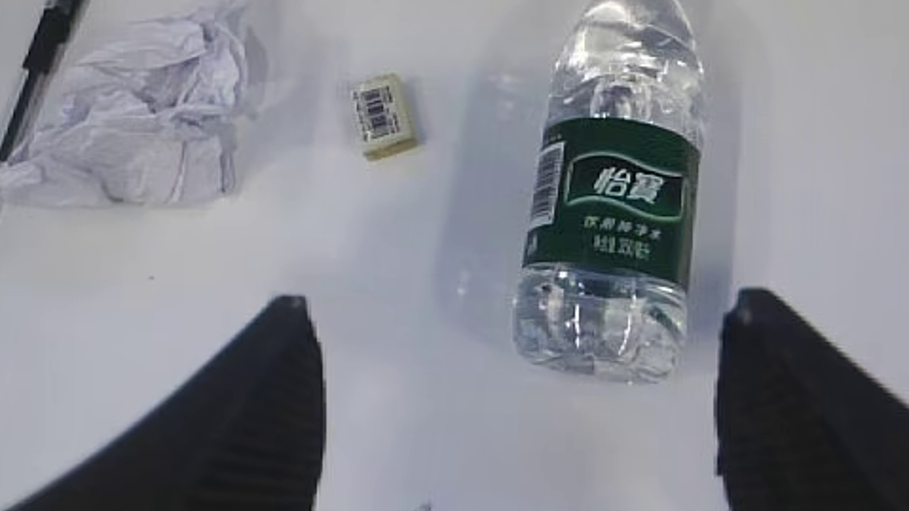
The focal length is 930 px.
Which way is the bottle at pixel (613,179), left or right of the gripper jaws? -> right
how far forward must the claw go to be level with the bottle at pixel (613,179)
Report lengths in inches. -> 7 inches
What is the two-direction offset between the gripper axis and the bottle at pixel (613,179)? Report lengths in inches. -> 1 inch to the right; 3 inches down
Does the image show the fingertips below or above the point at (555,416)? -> above
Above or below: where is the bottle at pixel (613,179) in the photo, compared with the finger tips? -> above
